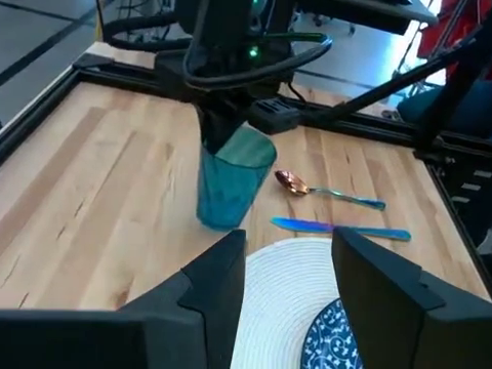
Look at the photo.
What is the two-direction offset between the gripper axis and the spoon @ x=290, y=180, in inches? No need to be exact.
right by 1 inch and down by 5 inches
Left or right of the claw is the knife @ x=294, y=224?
right
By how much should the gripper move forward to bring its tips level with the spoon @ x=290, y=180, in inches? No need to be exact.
approx. 17 inches
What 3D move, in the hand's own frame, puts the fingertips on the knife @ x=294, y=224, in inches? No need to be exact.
right by 1 inch; down by 7 inches; forward by 14 inches
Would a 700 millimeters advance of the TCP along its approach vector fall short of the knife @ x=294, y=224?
no
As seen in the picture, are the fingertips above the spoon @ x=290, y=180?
no
